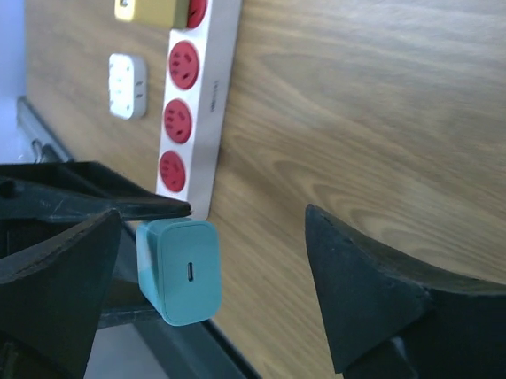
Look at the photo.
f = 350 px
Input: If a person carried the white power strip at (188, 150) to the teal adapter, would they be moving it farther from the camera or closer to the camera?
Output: Closer.
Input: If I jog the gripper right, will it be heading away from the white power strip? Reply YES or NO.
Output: YES.
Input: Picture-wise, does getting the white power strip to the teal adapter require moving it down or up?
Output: Down.
